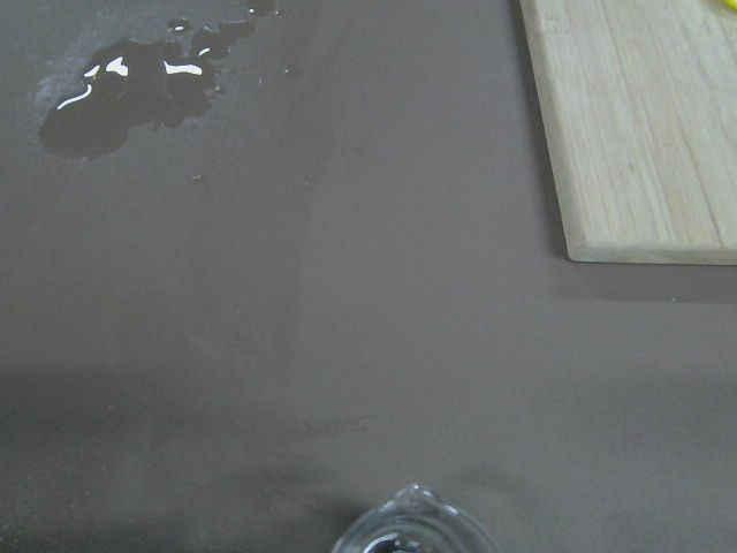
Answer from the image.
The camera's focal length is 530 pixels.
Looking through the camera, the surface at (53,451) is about 0.204 metres away.
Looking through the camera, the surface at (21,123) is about 0.277 metres away.
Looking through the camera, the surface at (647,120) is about 0.272 metres away.
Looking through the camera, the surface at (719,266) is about 0.253 metres away.
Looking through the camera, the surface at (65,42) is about 0.306 metres away.
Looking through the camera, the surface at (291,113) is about 0.287 metres away.
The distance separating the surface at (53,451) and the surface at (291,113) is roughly 0.193 metres.
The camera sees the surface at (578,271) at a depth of 0.249 metres.
